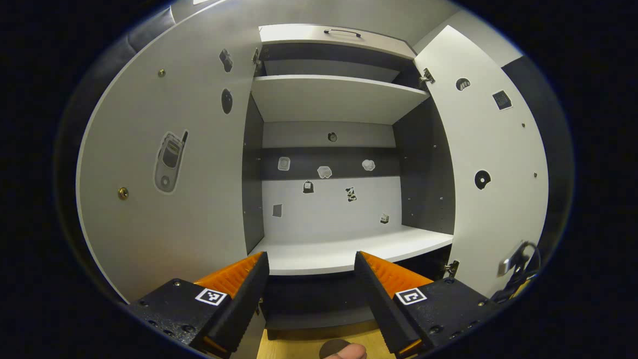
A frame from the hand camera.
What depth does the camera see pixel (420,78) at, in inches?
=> About 14.0in.
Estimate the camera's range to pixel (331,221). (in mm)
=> I'd estimate 546mm.
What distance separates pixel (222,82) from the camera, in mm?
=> Roughly 159mm.
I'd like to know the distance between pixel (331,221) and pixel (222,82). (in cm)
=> About 51.1cm, straight-line.
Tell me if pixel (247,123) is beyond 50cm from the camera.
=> No
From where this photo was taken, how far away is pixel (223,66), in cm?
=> 14.9cm from the camera.
